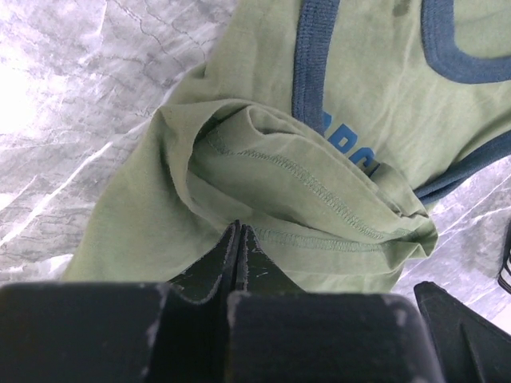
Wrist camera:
Q1. How far would the fingers have to move in a straight line to touch the green cloth at 222,155?
a) 1.8 cm
b) 14.8 cm
c) 3.7 cm
d) 7.4 cm
A1. c

